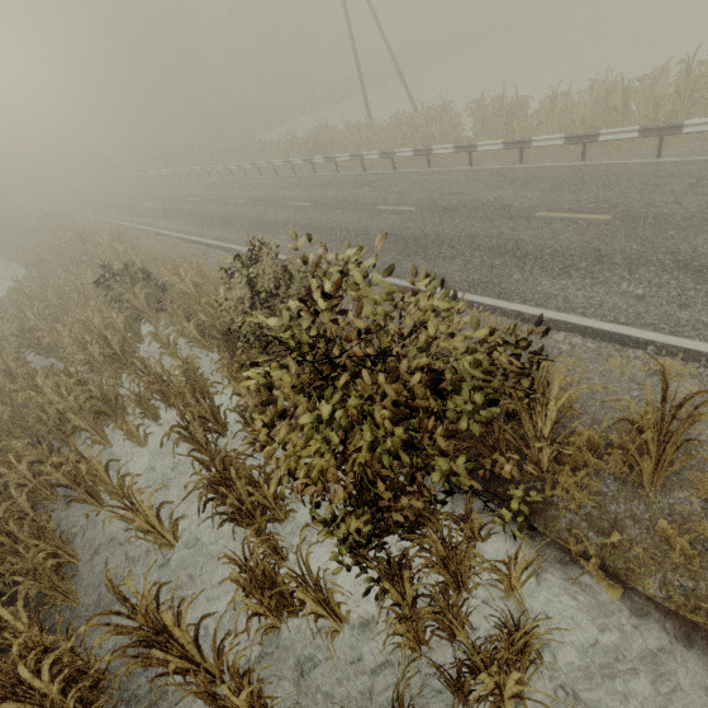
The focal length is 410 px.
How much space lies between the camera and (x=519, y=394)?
4.65 m

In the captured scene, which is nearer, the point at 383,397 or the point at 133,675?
the point at 383,397

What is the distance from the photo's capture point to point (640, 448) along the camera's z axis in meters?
5.21

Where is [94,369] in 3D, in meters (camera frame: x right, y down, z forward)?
(-7.49, 0.45, 11.64)

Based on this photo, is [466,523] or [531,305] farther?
[531,305]

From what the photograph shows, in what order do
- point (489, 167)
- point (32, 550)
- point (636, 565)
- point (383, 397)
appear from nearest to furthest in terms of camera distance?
point (383, 397), point (636, 565), point (32, 550), point (489, 167)

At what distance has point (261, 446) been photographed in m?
5.20

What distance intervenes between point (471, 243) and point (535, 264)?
6.54 feet

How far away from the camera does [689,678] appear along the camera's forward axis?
3.83 metres

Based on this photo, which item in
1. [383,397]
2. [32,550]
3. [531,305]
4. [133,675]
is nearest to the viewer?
[383,397]

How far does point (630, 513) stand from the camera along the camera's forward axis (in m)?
4.76

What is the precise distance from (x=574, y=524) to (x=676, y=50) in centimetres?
2940

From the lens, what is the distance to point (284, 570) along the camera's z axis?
5.89m

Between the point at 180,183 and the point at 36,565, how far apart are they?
33.9 m

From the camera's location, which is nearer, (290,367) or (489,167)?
(290,367)

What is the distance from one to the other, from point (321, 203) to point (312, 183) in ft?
13.2

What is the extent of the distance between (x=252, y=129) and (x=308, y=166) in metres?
26.0

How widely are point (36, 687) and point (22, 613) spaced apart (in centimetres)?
100

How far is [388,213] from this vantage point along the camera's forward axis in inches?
545

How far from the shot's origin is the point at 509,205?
11451mm

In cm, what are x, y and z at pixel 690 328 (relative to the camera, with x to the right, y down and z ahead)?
(525, -39, 636)

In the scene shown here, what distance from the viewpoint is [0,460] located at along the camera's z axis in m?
7.42
